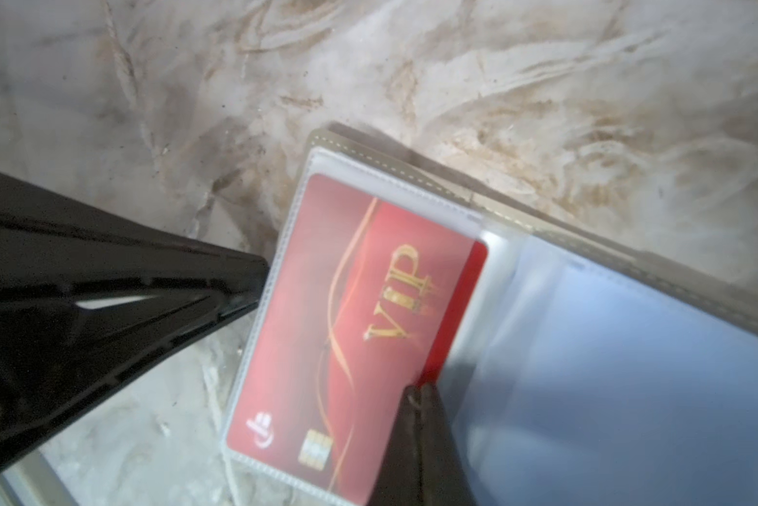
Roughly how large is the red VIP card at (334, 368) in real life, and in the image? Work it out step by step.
Actual size ≈ 8.5 cm
Endpoints: (290, 475), (402, 208)
Apparent size = √((402 − 290)² + (475 − 208)²) = 290 px
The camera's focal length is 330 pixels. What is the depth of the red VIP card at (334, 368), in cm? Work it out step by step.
Depth = focal length × actual size ÷ apparent size = 330 × 8.5 ÷ 290 = 9.7 cm
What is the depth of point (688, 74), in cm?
8.3
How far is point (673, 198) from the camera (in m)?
0.083
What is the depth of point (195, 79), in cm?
13.5
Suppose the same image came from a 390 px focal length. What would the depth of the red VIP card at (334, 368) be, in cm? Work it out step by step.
Depth = focal length × actual size ÷ apparent size = 390 × 8.5 ÷ 290 = 11.4 cm
